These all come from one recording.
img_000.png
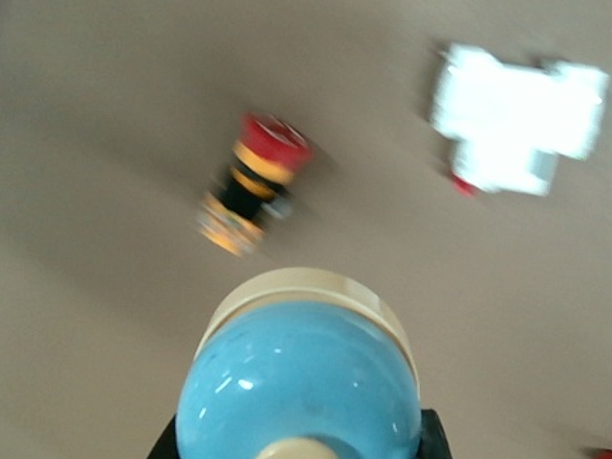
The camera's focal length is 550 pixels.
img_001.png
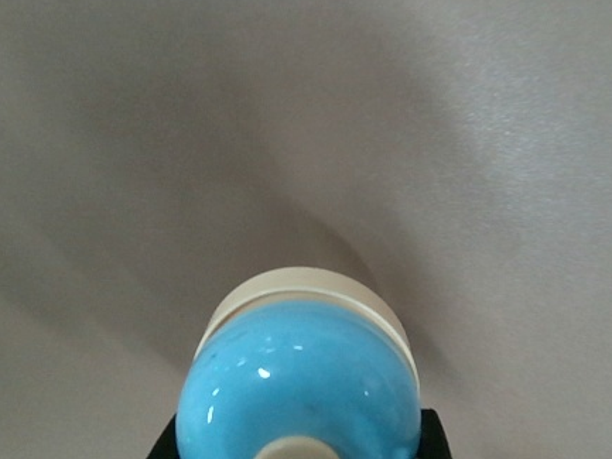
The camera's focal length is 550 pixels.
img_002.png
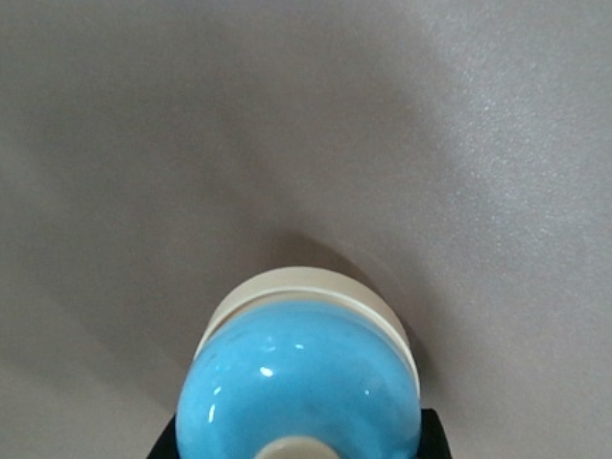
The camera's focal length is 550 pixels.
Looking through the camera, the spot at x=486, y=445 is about 165 millimetres away.
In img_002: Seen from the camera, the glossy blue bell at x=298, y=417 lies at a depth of 112 millimetres.
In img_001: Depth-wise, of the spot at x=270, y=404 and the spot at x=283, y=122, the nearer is the spot at x=270, y=404.
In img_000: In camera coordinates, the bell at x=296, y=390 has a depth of 116 millimetres.
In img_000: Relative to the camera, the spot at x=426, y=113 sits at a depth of 307 millimetres.
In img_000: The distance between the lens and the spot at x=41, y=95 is 343 millimetres.
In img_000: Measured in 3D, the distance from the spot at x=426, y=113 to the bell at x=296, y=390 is 226 millimetres.
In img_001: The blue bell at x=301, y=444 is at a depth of 111 millimetres.
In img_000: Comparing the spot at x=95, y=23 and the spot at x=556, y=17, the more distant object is the spot at x=95, y=23.
